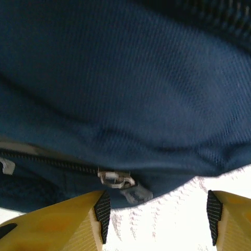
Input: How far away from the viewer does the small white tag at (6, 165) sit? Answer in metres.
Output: about 0.158 m
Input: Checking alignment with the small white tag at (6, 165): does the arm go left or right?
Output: left
